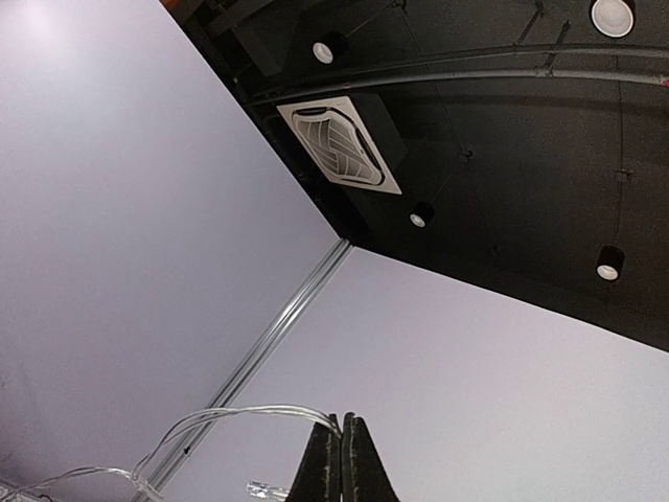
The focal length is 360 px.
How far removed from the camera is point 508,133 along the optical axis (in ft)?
8.005

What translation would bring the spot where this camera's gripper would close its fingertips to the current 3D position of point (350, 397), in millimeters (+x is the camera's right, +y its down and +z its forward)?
(26, 225, 533)

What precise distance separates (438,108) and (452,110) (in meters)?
0.124

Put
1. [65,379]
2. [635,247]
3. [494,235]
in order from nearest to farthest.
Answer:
1. [65,379]
2. [635,247]
3. [494,235]

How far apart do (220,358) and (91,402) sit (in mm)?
311

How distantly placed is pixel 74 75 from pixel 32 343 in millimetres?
477

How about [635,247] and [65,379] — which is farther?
[635,247]

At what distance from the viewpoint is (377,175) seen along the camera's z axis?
274.1cm

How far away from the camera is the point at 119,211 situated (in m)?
0.547

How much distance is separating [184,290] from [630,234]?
315.7cm

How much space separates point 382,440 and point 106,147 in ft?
2.246

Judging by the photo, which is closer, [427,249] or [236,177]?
[236,177]

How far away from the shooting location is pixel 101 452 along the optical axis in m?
0.588

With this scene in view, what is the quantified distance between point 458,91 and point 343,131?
3.122 ft

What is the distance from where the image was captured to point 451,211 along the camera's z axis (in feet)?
11.755

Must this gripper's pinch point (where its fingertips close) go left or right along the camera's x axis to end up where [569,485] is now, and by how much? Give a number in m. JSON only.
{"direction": "right", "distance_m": 0.323}

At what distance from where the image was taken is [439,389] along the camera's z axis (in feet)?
1.806

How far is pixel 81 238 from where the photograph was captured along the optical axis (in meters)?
0.510

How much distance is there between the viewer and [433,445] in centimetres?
49.4

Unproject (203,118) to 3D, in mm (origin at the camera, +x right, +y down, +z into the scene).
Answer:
(-248, -243, 605)

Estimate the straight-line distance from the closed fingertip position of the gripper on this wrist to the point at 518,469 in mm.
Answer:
484

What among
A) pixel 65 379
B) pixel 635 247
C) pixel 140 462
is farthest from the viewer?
pixel 635 247

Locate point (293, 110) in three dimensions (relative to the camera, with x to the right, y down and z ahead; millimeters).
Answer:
(-343, -1109, 2704)

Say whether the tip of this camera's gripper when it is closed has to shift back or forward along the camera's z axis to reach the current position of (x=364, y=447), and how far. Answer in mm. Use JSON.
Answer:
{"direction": "back", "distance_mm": 19}

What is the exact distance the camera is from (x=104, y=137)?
0.496 m

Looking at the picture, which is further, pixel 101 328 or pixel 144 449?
pixel 144 449

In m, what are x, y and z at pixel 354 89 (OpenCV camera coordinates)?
(0.131, -1.101, 2.300)
